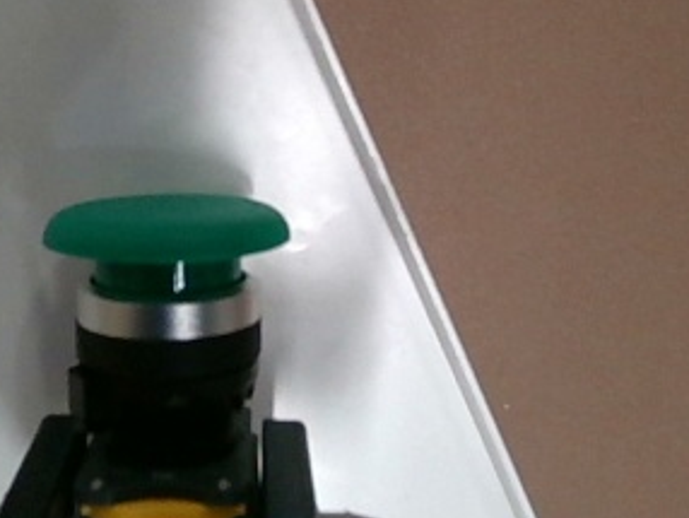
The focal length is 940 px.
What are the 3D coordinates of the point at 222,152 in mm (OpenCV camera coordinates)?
(-22, -19, 164)

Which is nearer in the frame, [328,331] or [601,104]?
[328,331]

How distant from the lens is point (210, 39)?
0.522 feet

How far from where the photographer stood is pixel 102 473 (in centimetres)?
13.5

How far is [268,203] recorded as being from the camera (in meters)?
0.167

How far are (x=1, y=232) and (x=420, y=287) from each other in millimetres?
128

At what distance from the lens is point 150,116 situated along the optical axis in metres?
0.160

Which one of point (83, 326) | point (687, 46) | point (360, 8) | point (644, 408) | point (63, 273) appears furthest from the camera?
point (644, 408)

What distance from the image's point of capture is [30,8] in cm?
15.2

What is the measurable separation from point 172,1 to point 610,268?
15.9 centimetres

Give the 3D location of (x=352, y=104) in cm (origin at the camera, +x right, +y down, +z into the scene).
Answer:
(0.2, -4.0, 24.2)

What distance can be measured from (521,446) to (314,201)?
0.135 metres

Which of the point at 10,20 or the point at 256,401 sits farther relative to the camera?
the point at 256,401

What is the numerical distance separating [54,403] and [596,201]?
16.0cm

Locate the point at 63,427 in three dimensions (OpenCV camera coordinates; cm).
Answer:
(-4.6, 2.7, 15.1)

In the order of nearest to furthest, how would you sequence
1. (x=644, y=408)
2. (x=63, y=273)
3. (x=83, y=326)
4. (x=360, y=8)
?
1. (x=83, y=326)
2. (x=63, y=273)
3. (x=360, y=8)
4. (x=644, y=408)

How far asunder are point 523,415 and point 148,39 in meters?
0.164

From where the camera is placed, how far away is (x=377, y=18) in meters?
0.240

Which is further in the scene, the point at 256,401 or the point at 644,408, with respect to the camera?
the point at 644,408

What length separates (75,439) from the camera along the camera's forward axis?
0.498 feet

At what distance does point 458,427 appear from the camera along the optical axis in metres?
0.184

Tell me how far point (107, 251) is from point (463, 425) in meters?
0.082

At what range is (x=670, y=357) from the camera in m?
0.278
